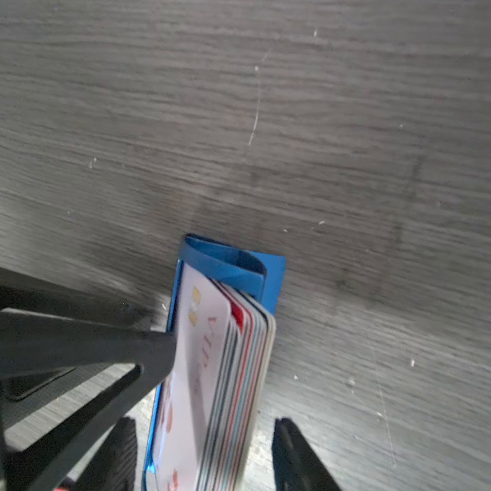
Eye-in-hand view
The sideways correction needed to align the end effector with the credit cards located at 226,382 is 0.006 m to the right.
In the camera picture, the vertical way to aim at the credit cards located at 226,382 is up.
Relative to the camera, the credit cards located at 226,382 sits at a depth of 0.091 m.
